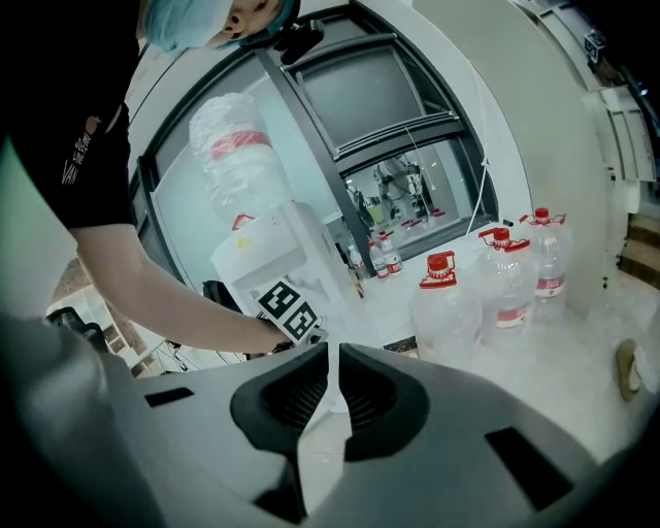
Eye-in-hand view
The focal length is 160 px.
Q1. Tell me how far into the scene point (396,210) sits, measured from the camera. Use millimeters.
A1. 1134 mm.

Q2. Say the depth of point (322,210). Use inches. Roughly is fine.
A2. 38 in.

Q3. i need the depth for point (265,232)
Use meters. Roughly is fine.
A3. 0.35 m.

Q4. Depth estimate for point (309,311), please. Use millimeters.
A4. 254 mm.

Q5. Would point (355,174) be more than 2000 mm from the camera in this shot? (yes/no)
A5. No.

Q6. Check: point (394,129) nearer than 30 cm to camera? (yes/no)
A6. No.

